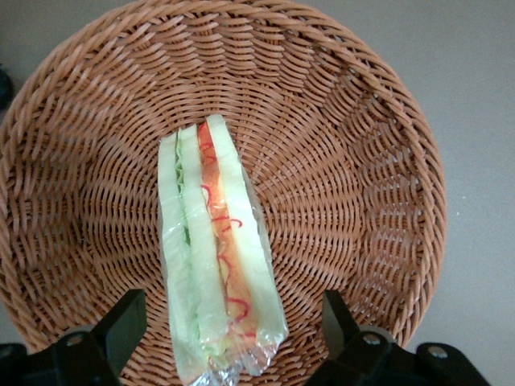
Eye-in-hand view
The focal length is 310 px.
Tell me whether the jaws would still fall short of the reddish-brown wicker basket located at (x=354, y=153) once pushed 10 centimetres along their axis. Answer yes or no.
no
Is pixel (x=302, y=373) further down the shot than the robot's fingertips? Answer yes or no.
Yes.
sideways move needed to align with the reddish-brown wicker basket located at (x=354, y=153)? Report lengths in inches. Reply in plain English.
The lateral move that lines the hand up with the reddish-brown wicker basket located at (x=354, y=153) is 3.3 inches right.
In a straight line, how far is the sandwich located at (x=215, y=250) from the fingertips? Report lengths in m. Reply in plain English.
Measured from the fingertips, the sandwich located at (x=215, y=250) is 0.032 metres away.
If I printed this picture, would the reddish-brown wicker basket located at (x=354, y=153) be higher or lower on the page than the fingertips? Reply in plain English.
The reddish-brown wicker basket located at (x=354, y=153) is higher in the picture.
